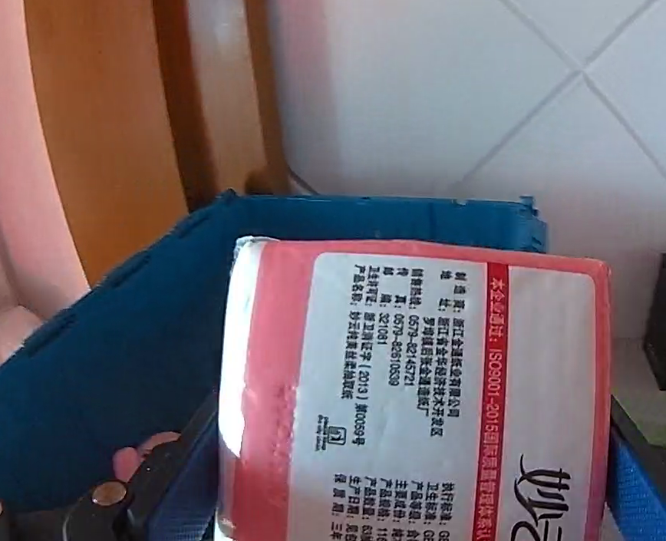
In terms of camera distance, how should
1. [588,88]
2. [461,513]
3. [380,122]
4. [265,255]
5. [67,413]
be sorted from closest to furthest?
[461,513] → [265,255] → [67,413] → [588,88] → [380,122]

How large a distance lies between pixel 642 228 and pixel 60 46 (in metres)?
0.994

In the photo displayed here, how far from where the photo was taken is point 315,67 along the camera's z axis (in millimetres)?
675

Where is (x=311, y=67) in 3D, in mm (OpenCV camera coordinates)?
(-40, -309, 675)

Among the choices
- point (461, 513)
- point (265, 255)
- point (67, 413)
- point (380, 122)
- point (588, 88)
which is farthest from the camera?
point (380, 122)

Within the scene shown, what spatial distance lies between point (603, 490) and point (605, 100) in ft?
2.132

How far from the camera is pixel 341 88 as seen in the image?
0.678 meters

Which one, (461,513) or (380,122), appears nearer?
(461,513)

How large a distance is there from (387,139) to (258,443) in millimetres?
656

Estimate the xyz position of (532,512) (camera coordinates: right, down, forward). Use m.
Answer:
(0.038, 0.049, 0.078)

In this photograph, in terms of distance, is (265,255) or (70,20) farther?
(70,20)

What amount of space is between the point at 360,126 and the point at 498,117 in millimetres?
209

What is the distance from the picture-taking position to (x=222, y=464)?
0.300ft

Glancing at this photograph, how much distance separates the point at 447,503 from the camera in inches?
3.19

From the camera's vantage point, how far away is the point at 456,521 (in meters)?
0.080

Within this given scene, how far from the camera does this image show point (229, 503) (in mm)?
88

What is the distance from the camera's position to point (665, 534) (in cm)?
5.7

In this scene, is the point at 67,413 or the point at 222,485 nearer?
the point at 222,485

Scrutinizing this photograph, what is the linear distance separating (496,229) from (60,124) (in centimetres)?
72.7

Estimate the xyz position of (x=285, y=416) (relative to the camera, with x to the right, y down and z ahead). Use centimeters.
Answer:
(-1.0, 2.9, 9.0)

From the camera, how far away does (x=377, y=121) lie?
68.6 cm

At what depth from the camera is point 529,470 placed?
8.1cm

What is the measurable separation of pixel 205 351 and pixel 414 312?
49.7cm
